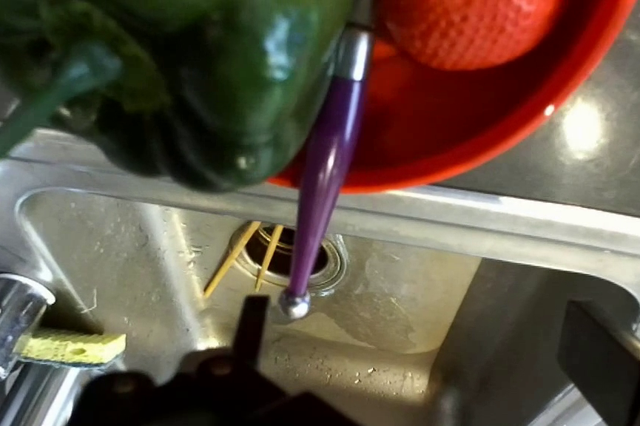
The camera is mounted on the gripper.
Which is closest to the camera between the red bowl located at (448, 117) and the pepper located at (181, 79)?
Pretty sure it's the pepper.
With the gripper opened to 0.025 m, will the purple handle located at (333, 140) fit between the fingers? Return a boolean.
True
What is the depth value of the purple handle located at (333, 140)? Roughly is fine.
Its depth is about 0.16 m.
